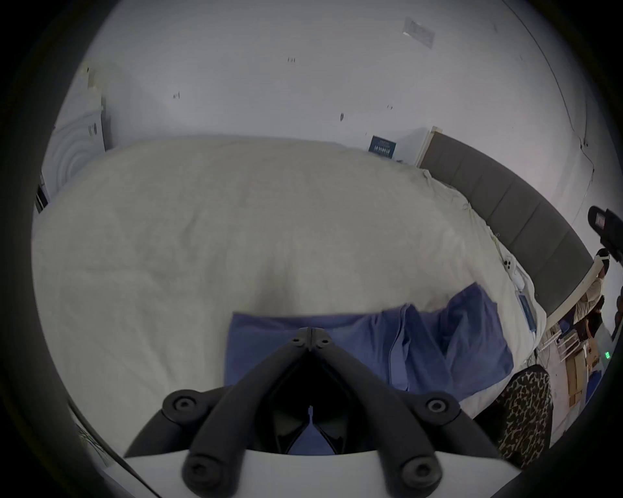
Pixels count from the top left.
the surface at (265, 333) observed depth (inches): 6.4
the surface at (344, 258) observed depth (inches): 11.1
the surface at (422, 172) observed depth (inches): 34.1
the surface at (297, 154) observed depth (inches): 24.1
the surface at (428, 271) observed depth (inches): 12.1
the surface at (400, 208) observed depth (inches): 18.2
